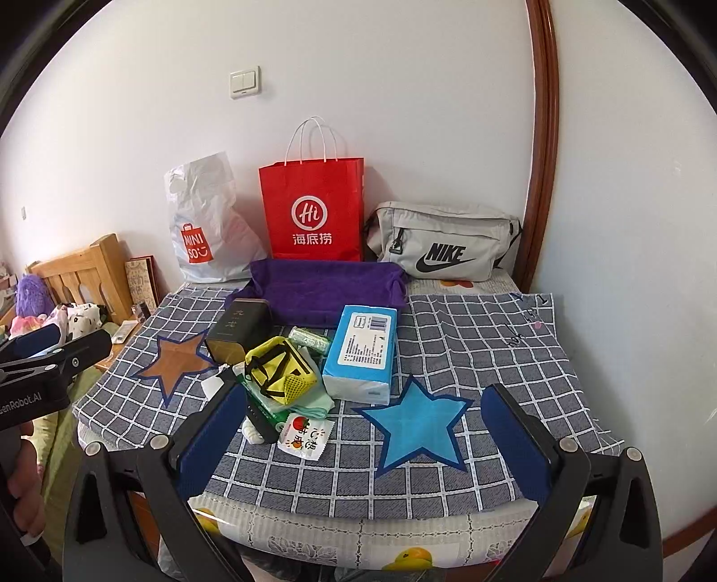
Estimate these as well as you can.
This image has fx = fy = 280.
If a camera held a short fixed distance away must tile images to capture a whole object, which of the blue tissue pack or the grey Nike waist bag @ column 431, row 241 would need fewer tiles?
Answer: the blue tissue pack
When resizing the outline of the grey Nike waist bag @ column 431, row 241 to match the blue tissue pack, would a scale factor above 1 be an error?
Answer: yes
